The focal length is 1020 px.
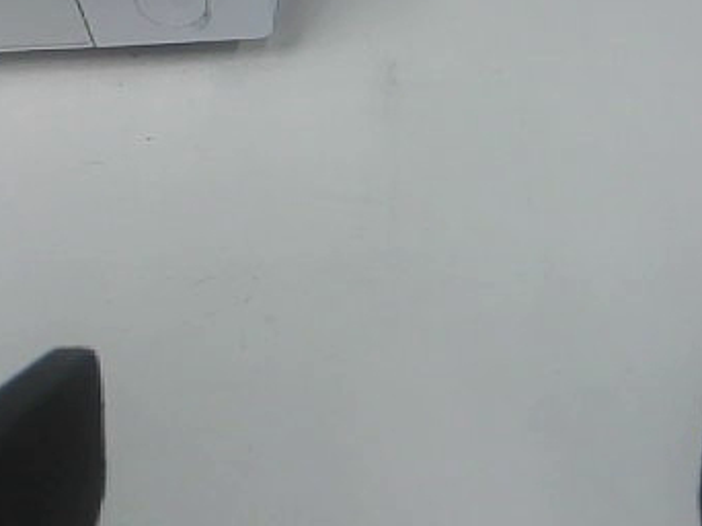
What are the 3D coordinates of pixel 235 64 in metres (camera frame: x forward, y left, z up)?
(0.527, 0.060, 0.102)

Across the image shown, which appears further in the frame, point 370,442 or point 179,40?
point 179,40

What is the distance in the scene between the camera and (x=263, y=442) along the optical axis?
0.394m

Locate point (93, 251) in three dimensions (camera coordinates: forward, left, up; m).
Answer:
(0.460, 0.112, 0.006)

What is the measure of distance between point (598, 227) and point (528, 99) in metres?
0.084

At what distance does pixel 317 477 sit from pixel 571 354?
10.7 centimetres

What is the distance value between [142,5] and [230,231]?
0.129m

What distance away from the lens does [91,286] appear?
1.470 ft

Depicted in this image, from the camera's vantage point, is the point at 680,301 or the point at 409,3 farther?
the point at 409,3

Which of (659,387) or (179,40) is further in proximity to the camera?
(179,40)

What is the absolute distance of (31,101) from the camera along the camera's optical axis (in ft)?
1.722

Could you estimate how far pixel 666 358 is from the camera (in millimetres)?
393

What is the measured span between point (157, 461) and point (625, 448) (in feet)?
0.562

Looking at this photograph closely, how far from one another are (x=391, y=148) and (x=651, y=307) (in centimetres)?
14.2

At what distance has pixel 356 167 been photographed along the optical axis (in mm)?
472

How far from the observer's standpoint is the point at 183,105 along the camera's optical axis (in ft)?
1.678

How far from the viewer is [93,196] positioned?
48.0cm

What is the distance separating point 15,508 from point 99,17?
17.58 inches

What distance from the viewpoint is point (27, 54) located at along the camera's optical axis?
547mm

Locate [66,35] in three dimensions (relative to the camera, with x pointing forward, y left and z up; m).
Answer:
(0.518, 0.142, 0.114)

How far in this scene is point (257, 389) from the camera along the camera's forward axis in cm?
40.8
